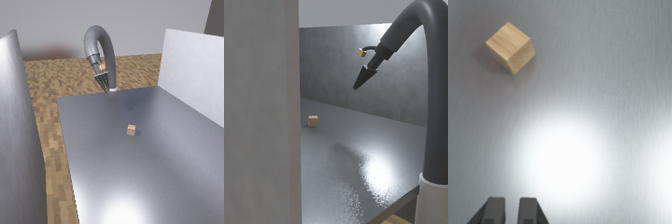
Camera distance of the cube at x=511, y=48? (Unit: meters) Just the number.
0.31
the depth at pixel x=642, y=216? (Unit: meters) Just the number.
0.28
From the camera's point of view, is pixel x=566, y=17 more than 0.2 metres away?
Yes
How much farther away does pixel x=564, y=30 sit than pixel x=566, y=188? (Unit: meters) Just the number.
0.06
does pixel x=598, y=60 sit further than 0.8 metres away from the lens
No
